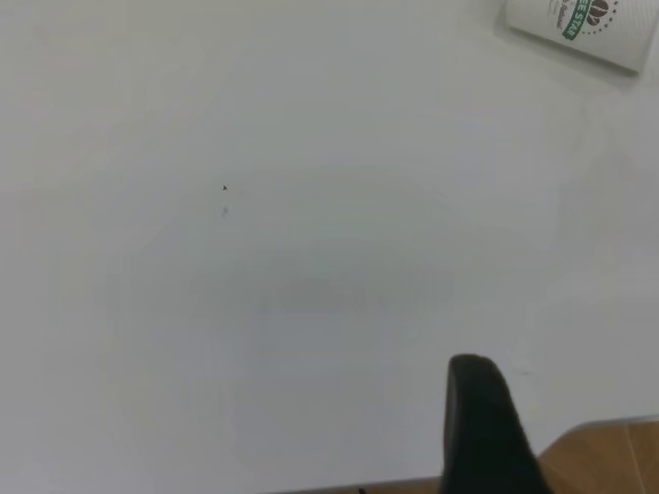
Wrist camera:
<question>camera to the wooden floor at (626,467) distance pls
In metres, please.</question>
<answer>It's about 1.263 metres away.</answer>
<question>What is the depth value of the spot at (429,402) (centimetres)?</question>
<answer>About 47.3 centimetres from the camera.</answer>
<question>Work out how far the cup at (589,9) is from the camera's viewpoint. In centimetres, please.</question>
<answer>Depth: 54.8 centimetres.</answer>
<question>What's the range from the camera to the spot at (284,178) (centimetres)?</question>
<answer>Maybe 55.7 centimetres.</answer>
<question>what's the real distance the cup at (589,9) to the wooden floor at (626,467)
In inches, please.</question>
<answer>That's roughly 38.4 inches.</answer>
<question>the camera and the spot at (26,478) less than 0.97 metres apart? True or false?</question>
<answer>true</answer>
